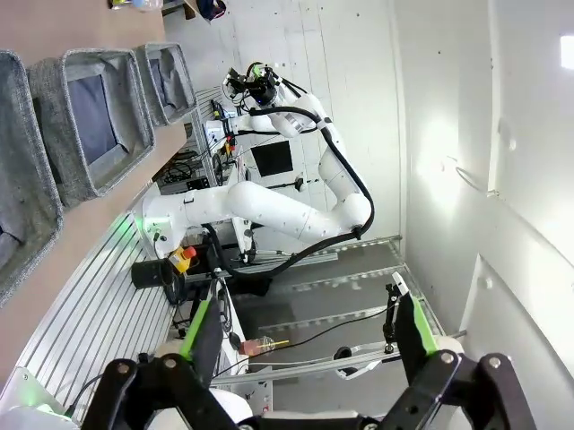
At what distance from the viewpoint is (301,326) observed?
128.88 inches

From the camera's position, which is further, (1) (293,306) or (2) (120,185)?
(1) (293,306)

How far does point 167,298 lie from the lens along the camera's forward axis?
106.6cm

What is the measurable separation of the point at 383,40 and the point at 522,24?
6.848ft

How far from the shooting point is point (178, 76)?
88.3 centimetres

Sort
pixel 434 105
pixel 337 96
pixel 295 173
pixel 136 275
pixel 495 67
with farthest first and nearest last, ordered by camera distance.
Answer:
1. pixel 295 173
2. pixel 337 96
3. pixel 434 105
4. pixel 495 67
5. pixel 136 275

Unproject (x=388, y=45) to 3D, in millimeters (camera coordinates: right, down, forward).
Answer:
(1113, -2004, 3241)

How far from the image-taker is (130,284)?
837mm

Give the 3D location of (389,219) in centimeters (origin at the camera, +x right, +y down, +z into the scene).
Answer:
(129.8, -1.7, 417.5)

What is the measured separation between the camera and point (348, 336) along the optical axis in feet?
10.126

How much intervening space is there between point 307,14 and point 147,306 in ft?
11.082

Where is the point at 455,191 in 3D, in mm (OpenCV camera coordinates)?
(1481, -263, 2688)

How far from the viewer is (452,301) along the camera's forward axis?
2.910 metres

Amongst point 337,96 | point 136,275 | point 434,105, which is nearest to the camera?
point 136,275

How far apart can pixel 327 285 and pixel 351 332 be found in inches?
29.99

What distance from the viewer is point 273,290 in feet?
12.461

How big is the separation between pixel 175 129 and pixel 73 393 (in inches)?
32.67

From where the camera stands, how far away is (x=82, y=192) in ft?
1.291

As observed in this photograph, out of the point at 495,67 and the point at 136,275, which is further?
the point at 495,67

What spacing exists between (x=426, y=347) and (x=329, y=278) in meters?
3.847

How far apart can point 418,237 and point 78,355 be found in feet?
12.137

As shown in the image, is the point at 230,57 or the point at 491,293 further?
the point at 230,57

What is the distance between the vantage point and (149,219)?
952 mm
